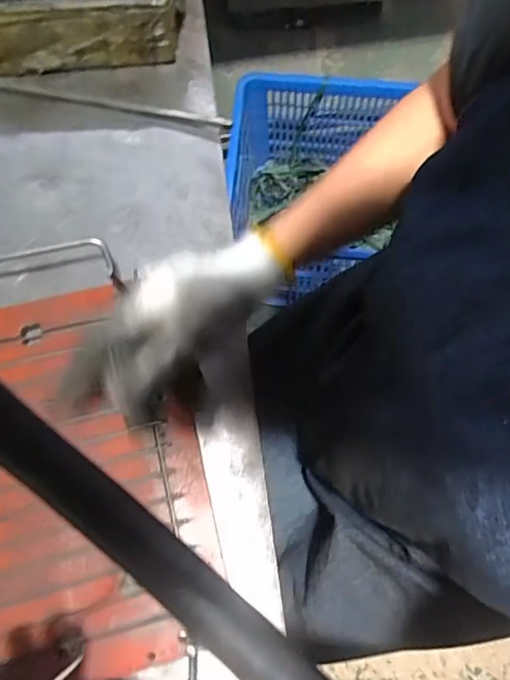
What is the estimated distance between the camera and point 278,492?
64.3 centimetres

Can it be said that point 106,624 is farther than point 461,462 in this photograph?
Yes

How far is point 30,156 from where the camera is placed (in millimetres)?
506

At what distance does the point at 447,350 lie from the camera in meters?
0.252

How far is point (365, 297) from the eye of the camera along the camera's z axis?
354 millimetres

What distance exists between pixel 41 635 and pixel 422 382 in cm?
32.9

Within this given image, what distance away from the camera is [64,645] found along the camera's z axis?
0.375 m

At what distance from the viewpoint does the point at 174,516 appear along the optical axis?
39.8 cm

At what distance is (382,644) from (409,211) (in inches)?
16.71

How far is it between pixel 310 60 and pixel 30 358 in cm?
126.0

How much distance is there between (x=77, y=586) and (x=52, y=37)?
486 mm

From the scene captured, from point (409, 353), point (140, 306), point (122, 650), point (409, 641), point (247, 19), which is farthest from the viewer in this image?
point (247, 19)

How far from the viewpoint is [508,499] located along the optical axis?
21.9 centimetres

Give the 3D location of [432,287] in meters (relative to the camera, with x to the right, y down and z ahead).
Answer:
(0.098, -0.029, 0.265)

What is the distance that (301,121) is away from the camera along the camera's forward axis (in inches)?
45.00

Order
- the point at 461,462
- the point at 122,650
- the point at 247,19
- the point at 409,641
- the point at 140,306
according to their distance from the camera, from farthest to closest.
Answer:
the point at 247,19, the point at 409,641, the point at 122,650, the point at 140,306, the point at 461,462

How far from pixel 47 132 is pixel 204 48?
0.191 m

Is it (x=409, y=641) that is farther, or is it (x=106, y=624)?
(x=409, y=641)

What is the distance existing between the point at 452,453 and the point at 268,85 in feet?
3.224

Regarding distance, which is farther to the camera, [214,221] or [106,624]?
[214,221]

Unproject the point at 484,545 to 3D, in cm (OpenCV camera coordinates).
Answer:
(11.3, 10.0, 23.6)

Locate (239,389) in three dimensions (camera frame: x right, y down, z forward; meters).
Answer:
(-0.012, 0.044, 0.447)

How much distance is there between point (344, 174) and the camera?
352 millimetres
